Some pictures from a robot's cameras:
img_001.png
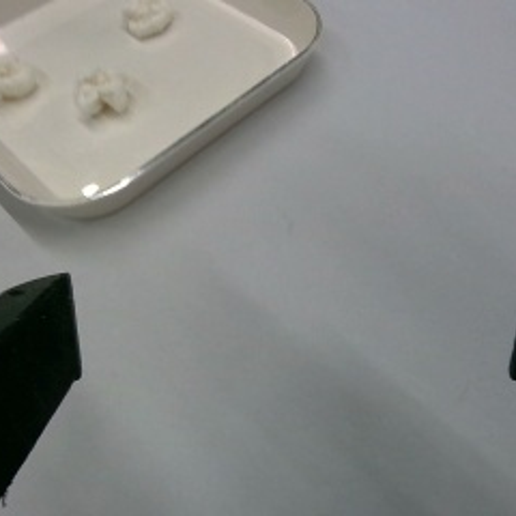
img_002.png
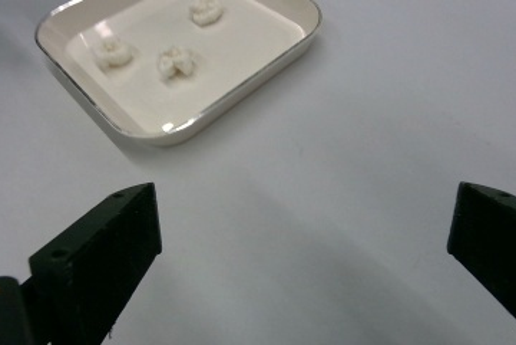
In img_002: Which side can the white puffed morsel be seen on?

left

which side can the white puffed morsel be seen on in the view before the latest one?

left

